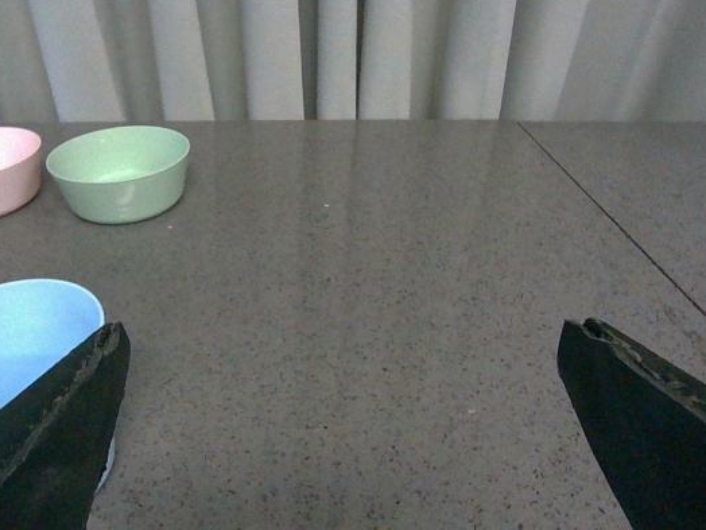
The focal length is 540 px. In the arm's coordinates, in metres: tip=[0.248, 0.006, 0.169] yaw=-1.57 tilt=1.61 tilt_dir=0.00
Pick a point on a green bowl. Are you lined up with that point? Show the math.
Green bowl: at (143, 180)
Going straight down, the gripper lands: below the picture
Offset right in the picture ≈ -0.123 m
Offset up in the picture ≈ 0.302 m
Picture right, in the arm's axes = (cos(yaw), sin(yaw)) = (cos(-1.57), sin(-1.57)) = (0.001, -1.000)
Picture up, in the arm's axes = (-sin(yaw), cos(yaw)) = (1.000, 0.001)
Move = offset right × picture right + offset up × picture up = -0.123 × (0.001, -1.000) + 0.302 × (1.000, 0.001) = (0.302, 0.123) m
Goal = tip + move = (0.248, 0.006) + (0.302, 0.123) = (0.550, 0.129) m
Distance to move = √(0.302² + 0.123²) = 0.326 m
Lined up (within 0.02 m)? 0.326 ≥ 0.02, so no
